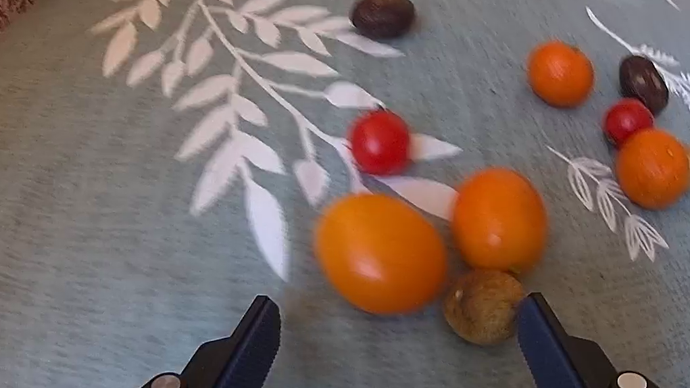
Query: Which side should I shove the teal leaf-print cloth located at (65, 218) from, right or left, so it slides out of the frame across the more distant side edge?
[A] right
[B] left
Result: [B]
Query: In a horizontally flipped copy of this image, which side of the brownish-green fruit located at (483, 307) would the tomato located at (378, 142) be on, right or left?
[A] right
[B] left
Result: [A]
Query: Tallying items from right to left across the image, does the tomato located at (378, 142) get tallied before the brownish-green fruit located at (483, 307)?
[A] no
[B] yes
Result: [A]
Query: Measured horizontally, which side edge of the photo is a longer distance from the teal leaf-print cloth located at (65, 218): left or right?
[A] right
[B] left
Result: [A]
